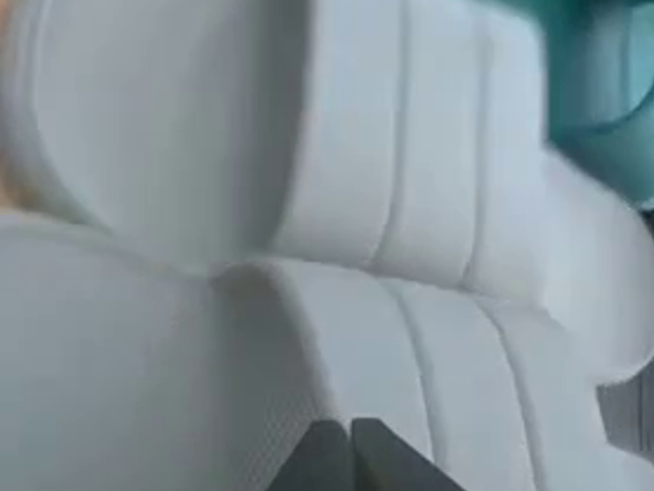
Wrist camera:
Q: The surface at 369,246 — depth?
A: 17.1 cm
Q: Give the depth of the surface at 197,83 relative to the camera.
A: 17.4 cm
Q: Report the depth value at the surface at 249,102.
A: 17.5 cm
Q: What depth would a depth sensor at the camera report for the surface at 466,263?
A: 18.4 cm
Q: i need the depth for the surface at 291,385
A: 13.4 cm
